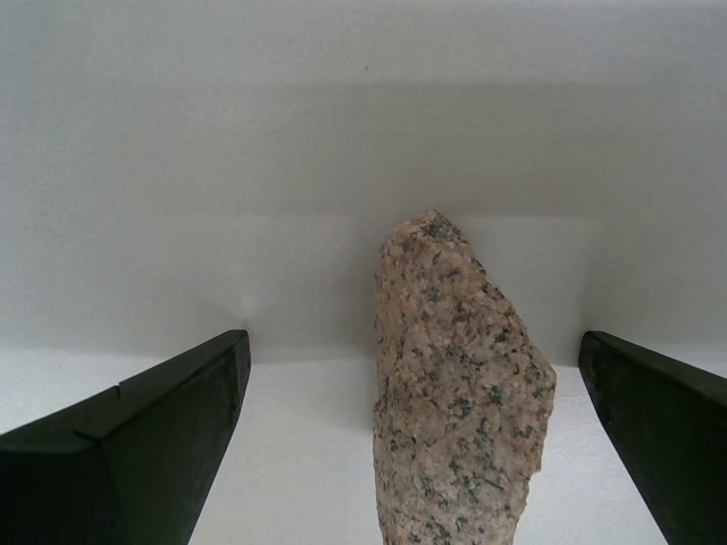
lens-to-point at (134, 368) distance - 0.11m
